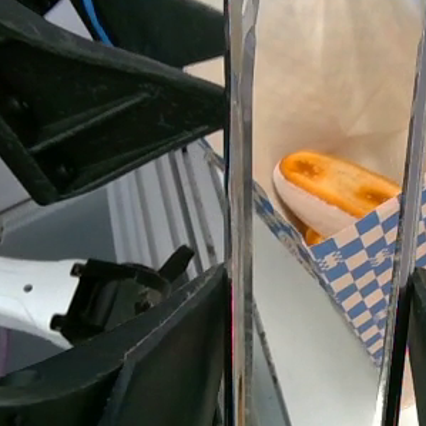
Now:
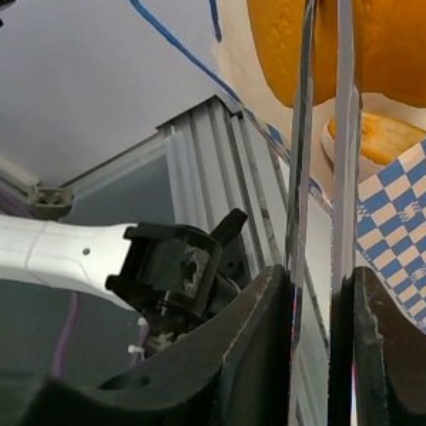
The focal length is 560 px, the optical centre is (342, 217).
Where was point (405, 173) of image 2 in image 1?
[380, 223]
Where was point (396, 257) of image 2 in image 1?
[363, 299]
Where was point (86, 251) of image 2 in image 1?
[27, 288]
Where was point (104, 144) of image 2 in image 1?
hidden
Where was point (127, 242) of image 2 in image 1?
[75, 280]
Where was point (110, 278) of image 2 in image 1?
[56, 317]
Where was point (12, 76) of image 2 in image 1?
out of view
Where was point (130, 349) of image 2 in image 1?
hidden
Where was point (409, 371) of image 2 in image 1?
on the gripper
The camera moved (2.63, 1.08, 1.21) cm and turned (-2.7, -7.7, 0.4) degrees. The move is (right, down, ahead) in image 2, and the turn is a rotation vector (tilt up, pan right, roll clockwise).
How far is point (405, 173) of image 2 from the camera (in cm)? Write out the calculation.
Match in image 1: (380, 223)
Lens distortion: small
Without the rotation = (380, 223) rotated by (2.7, 7.7, -0.4) degrees = (457, 196)
Disparity in x = 457 - 405 = 52 px
Pixels from centre = 457 - 342 = 115 px
Depth = (focal length * move right - pixels from centre * move ahead) / disparity = (560 * 2.63 - 115 * 1.21) / 52 = (1472.8 - 139.15) / 52 = 1333.65 / 52 = 25.6 cm
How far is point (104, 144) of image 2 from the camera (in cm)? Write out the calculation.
Match in image 1: hidden, so can't triangulate
Depth: about 75.0 cm
